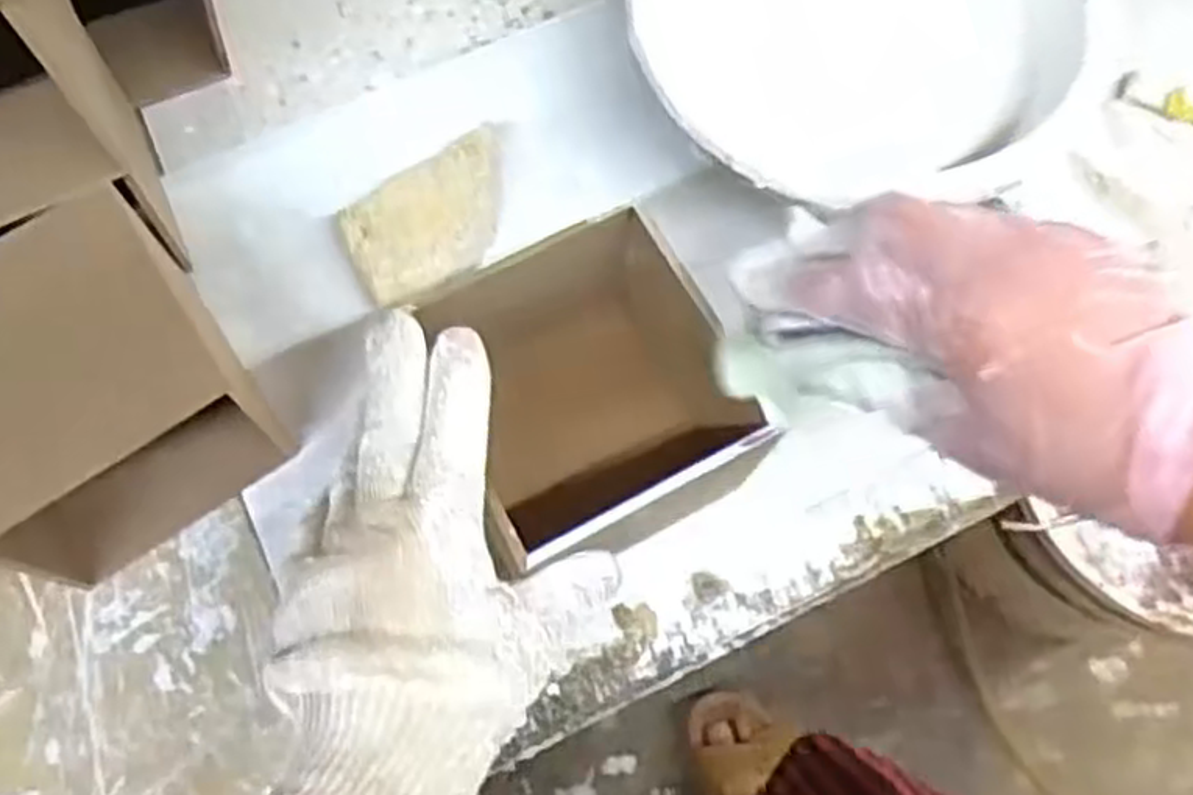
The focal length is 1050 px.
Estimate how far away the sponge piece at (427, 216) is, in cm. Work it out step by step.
Opposite edges: (342, 246), (501, 155)
Actual size ≈ 9.2 cm
Size in the image = √((501 - 342)² + (246 - 155)²) = 183 px
Distance from the camera = focal length × actual size / size in the image = 1050 × 9.2 / 183 = 52.8 cm
